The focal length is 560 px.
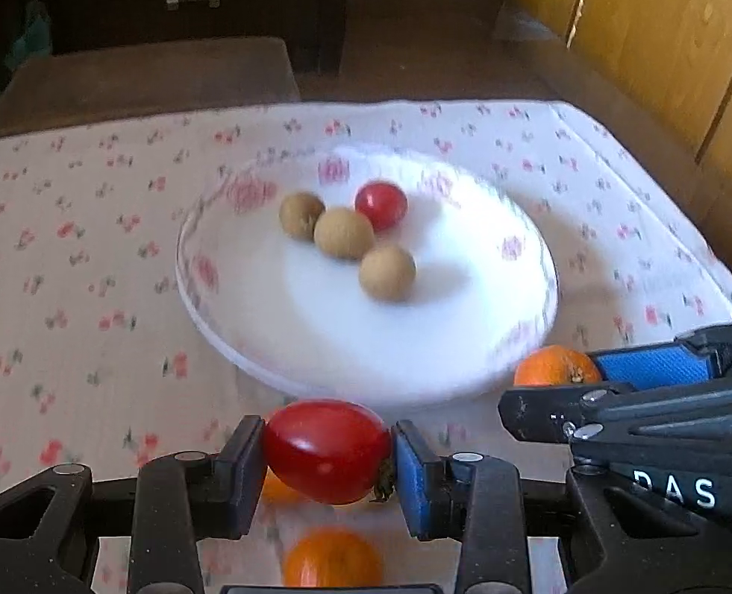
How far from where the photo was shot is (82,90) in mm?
413

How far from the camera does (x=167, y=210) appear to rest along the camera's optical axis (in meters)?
0.321

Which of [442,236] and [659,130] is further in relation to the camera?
[659,130]

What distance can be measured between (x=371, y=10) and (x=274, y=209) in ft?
3.807

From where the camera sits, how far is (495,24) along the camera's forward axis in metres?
1.258

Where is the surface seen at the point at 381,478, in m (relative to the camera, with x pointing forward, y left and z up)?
(0.144, -0.005, -0.048)

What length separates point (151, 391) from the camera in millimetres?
228

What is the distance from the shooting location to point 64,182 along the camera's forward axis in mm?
327

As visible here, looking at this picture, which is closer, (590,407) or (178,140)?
(590,407)

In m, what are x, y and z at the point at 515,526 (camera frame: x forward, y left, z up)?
(0.078, -0.023, -0.035)

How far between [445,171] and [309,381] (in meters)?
0.158

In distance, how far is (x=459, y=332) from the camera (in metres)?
0.265

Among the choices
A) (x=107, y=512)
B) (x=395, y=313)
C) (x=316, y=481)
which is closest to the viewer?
(x=107, y=512)

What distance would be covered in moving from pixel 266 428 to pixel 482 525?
77 mm

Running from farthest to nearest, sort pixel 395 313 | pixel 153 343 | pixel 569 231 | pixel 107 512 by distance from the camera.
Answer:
pixel 569 231
pixel 395 313
pixel 153 343
pixel 107 512

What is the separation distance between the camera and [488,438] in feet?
0.768

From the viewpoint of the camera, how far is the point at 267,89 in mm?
433

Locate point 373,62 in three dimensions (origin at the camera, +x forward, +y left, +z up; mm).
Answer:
(1057, -19, 471)

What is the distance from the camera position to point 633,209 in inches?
14.38

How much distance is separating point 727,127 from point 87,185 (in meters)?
0.812

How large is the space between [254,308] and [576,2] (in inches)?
40.29

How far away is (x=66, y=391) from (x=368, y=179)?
0.671 ft

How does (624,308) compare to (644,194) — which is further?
(644,194)
